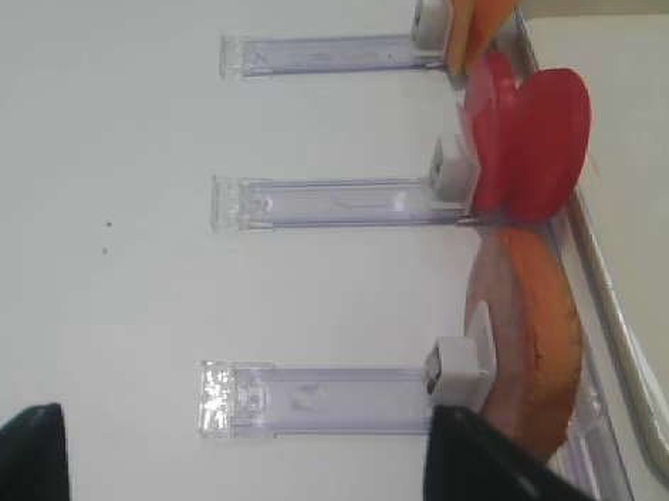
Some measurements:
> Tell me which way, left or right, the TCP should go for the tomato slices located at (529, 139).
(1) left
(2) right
2
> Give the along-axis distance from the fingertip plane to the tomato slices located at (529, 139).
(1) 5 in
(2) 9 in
2
